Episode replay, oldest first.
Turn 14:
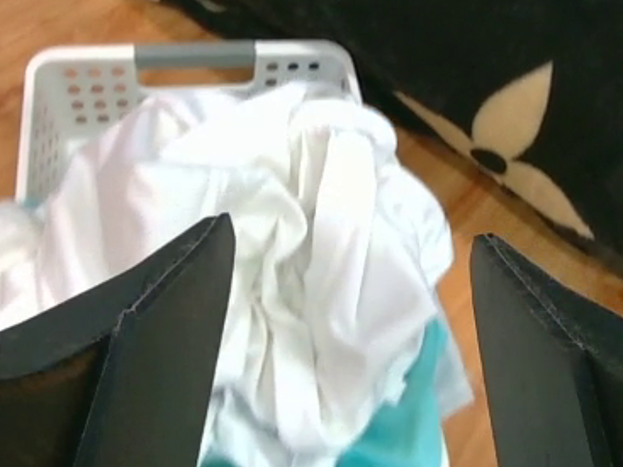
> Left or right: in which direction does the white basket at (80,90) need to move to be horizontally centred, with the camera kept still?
right
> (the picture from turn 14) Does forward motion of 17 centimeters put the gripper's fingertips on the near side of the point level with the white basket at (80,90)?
yes
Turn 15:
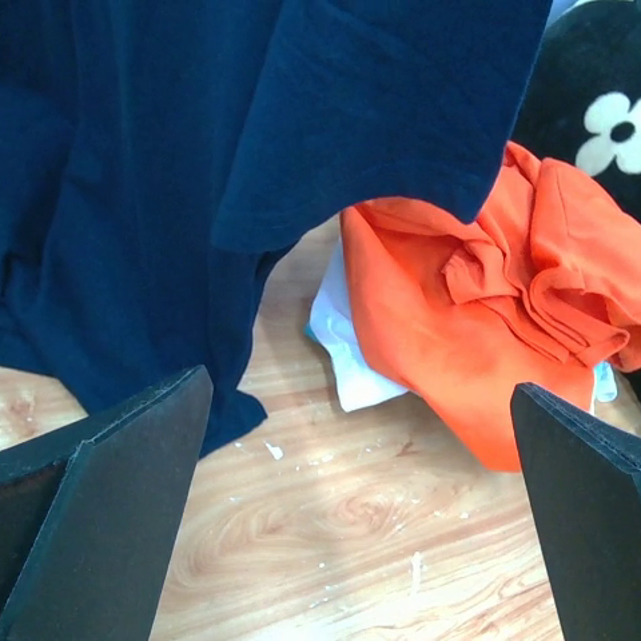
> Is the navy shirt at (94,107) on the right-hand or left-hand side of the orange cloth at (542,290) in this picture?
left
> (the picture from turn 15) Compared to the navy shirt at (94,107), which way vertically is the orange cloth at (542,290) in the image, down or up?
down
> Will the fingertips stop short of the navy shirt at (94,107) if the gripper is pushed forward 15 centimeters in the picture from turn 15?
yes
